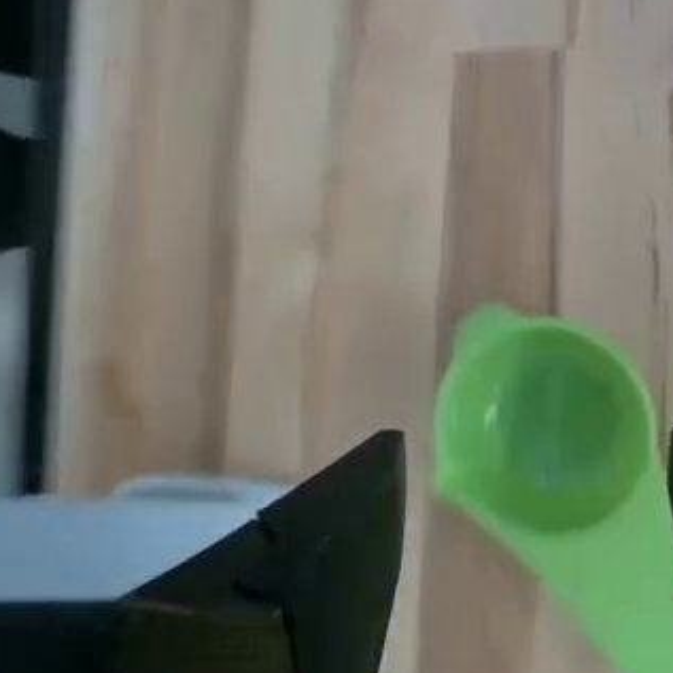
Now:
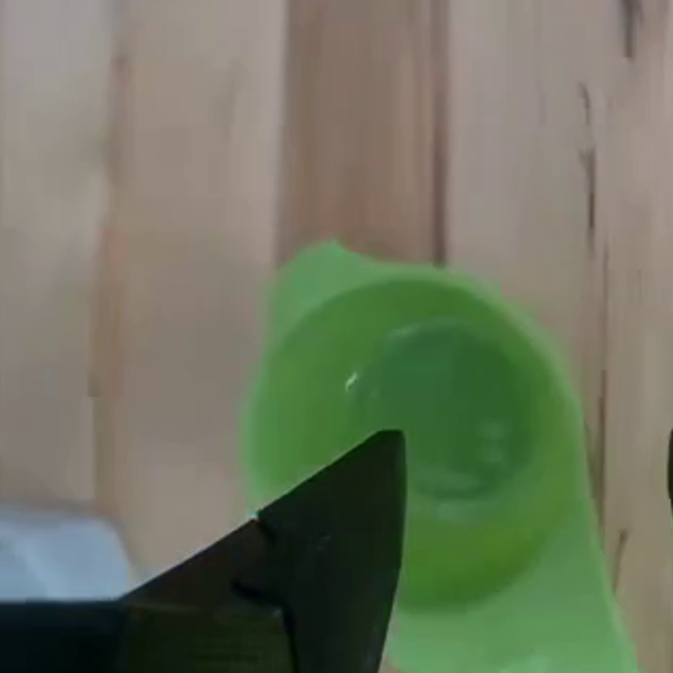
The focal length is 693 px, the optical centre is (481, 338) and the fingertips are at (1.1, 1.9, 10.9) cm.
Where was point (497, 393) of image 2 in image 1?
[595, 404]
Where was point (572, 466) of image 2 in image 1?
[643, 449]
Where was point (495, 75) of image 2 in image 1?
[592, 192]
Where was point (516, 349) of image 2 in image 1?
[612, 375]
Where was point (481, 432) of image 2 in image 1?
[580, 428]
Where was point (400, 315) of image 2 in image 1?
[531, 348]
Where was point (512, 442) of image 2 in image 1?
[602, 435]
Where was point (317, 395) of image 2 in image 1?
[477, 400]
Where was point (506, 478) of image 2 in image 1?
[599, 458]
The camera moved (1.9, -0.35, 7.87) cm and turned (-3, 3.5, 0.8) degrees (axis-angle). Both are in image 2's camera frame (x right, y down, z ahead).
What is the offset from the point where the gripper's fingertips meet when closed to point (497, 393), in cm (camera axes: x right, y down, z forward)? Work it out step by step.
Same point in image 1: (595, 404)
Lens distortion: small
With the camera's turn undone = (595, 404) rotated by (3, -3.5, -0.8) degrees = (552, 366)
Shift in x = 552 - 497 = 55 px
Pixels from centre = 552 - 481 = 71 px
Depth = (focal length · move right - pixels from centre · move ahead) / shift = (693 · 1.9 - 71 · 7.87) / 55 = (1316.7 - 558.77) / 55 = 757.93 / 55 = 13.8 cm
Right of the camera = (x - centre x) · depth / focal length = (497 - 481) · 13.8 / 693 = 0.3 cm
Down from the camera = (y - centre y) · depth / focal length = (393 - 338) · 13.8 / 693 = 1.1 cm
Offset = (right, down, depth) - fingertips = (0.3, 1.1, 13.8) - (1.1, 1.9, 10.9) = (-0.8, -0.8, 2.9) cm
If I closed now, would that point be between the fingertips? no
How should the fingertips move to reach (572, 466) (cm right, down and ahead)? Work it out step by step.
Same point in image 1: (643, 449)
Lens distortion: small
With the camera's turn undone = (643, 449) rotated by (3, -3.5, -0.8) degrees = (599, 409)
Shift in y = 409 - 466 = -57 px
Pixels from centre = 409 - 338 = 71 px
Depth = (focal length · move down - pixels from centre · move ahead) / shift = (693 · (-0.35) - 71 · 7.87) / (-57) = (-242.55 - 558.77) / (-57) = -801.32 / (-57) = 14.1 cm
Right of the camera = (x - centre x) · depth / focal length = (572 - 481) · 14.1 / 693 = 1.9 cm
Down from the camera = (y - centre y) · depth / focal length = (466 - 338) · 14.1 / 693 = 2.6 cm
Offset = (right, down, depth) - fingertips = (1.9, 2.6, 14.1) - (1.1, 1.9, 10.9) = (0.8, 0.7, 3.2) cm
If I closed now, would that point be between the fingertips? no
